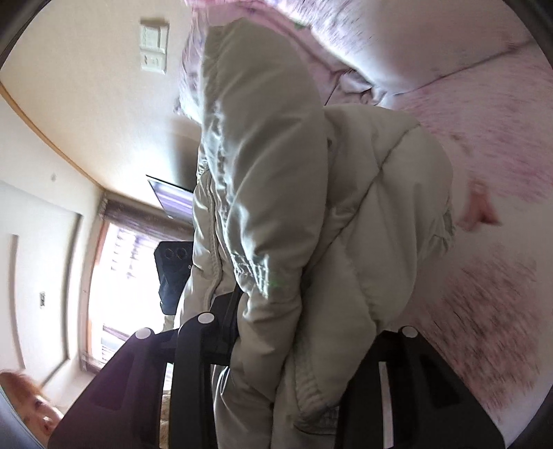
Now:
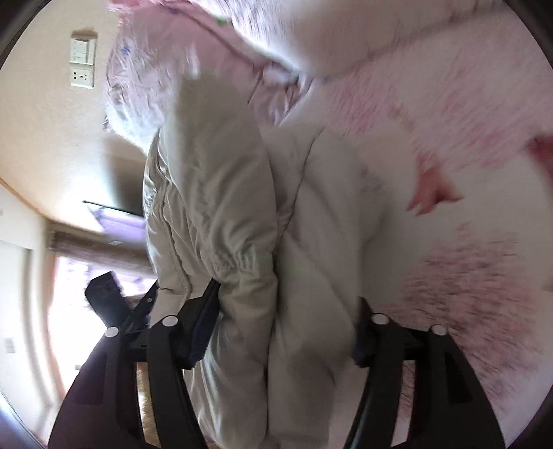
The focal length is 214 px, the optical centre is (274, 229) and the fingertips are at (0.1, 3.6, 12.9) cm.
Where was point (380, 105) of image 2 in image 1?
[444, 128]
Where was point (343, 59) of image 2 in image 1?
[414, 78]
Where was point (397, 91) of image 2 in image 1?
[460, 117]
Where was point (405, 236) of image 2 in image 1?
[455, 248]
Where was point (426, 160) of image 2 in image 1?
[478, 184]
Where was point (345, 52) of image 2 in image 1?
[418, 73]
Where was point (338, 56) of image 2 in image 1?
[410, 75]
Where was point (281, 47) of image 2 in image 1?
[357, 57]
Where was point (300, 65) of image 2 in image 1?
[374, 77]
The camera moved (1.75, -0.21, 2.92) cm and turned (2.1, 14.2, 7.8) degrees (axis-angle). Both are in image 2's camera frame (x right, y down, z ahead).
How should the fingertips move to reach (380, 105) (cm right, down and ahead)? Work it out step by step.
Same point in image 1: (444, 128)
Lens distortion: too large to triangulate
Estimated depth: about 15.0 cm
Right of the camera: about 9.4 cm
Down from the camera: about -11.0 cm
Offset = (right, down, depth) - fingertips = (9.4, -11.0, 15.0) - (0.1, 3.6, 12.9) = (9.3, -14.6, 2.1) cm
Between the fingers? no
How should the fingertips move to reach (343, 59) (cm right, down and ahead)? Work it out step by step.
Same point in image 1: (414, 78)
Lens distortion: too large to triangulate
Estimated depth: about 16.5 cm
Right of the camera: about 7.3 cm
Down from the camera: about -18.0 cm
Offset = (right, down, depth) - fingertips = (7.3, -18.0, 16.5) - (0.1, 3.6, 12.9) = (7.2, -21.6, 3.6) cm
Between the fingers? no
